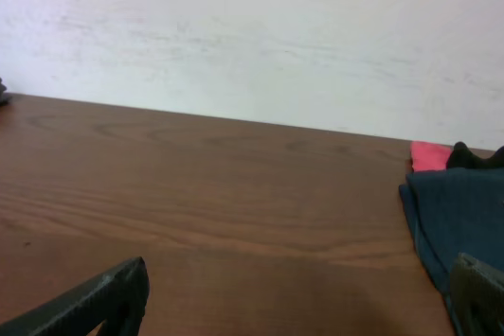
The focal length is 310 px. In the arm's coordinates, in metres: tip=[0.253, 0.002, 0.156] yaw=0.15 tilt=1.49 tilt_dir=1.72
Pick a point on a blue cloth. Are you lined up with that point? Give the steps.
Blue cloth: at (491, 214)
Where the gripper would land if lowered vertically: below the image
Gap right in the image ≈ 0.235 m
Gap up in the image ≈ 0.218 m
Image right, in the arm's axes = (cos(yaw), sin(yaw)) = (cos(0.15), sin(0.15)) = (0.989, 0.149)
Image up, in the arm's axes = (-sin(yaw), cos(yaw)) = (-0.149, 0.989)
Move = gap right · image right + gap up · image up = 0.235 · (0.989, 0.149) + 0.218 · (-0.149, 0.989) = (0.200, 0.251) m
New position = tip + move = (0.253, 0.002) + (0.200, 0.251) = (0.453, 0.253) m
Length of the move = √(0.200² + 0.251²) = 0.321 m
Lined up (within 0.02 m)? 0.321 ≥ 0.02, so no
